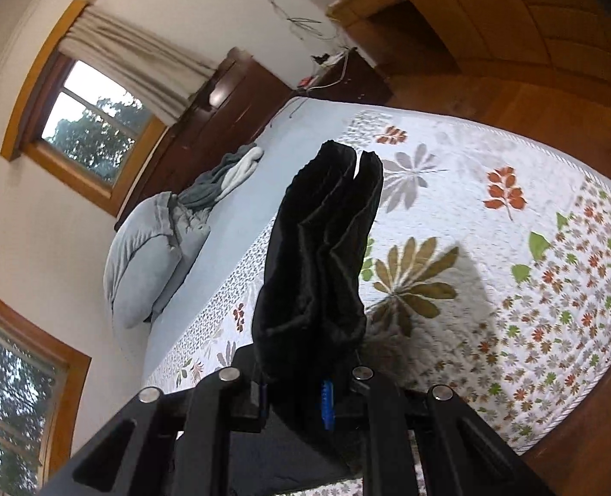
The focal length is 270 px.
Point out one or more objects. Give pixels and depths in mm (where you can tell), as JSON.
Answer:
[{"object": "wooden floor", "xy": [553, 105]}, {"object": "folded blanket", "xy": [229, 178], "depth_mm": 1407}, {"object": "black pants", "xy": [319, 255]}, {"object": "quilt", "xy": [509, 263], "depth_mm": 227}]

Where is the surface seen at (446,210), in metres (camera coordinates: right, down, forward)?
(0.197, -0.053, 0.329)

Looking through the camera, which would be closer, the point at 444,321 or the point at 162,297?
the point at 444,321

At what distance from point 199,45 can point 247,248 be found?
1.71 meters

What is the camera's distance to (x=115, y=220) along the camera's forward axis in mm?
1910

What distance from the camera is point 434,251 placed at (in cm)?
31.3

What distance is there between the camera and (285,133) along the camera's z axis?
4.071 ft

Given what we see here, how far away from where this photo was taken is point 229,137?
5.744ft

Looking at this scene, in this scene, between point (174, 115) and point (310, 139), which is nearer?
point (310, 139)

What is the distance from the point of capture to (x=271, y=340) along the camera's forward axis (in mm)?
77

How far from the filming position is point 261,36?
4.959 ft

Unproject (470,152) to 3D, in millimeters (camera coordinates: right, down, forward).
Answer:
(260, -150, 337)

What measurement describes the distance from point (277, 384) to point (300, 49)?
2.21m

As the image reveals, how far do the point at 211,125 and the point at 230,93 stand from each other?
0.897ft

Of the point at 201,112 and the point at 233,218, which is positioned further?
the point at 201,112

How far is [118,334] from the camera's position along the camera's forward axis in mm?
1743

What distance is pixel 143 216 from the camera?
4.074 ft

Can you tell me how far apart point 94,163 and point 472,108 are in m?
2.78
